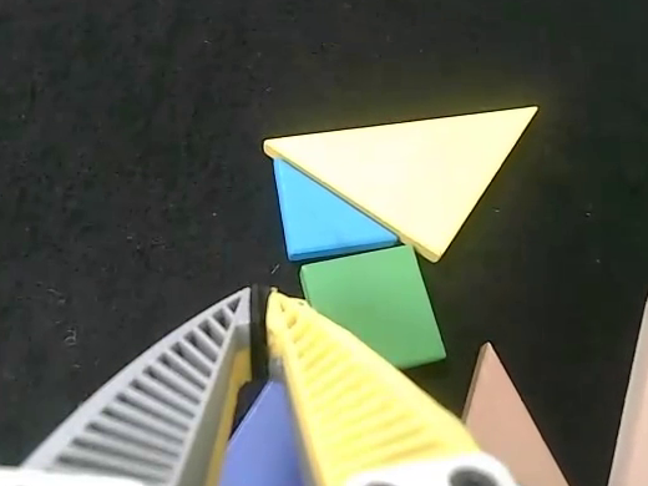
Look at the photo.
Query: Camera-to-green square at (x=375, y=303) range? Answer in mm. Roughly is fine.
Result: Approximately 169 millimeters
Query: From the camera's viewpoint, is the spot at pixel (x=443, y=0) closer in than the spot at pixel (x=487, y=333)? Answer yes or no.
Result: No
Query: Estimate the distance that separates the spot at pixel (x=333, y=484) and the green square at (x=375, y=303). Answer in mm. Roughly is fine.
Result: Approximately 90 millimeters
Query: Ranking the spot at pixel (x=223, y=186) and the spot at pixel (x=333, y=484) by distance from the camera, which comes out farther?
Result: The spot at pixel (x=223, y=186)
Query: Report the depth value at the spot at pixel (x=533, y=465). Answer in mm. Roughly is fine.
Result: Approximately 158 millimeters
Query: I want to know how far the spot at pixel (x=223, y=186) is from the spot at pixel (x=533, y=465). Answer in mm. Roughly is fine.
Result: Approximately 122 millimeters
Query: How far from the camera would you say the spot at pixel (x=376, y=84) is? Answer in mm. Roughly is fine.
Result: Approximately 209 millimeters
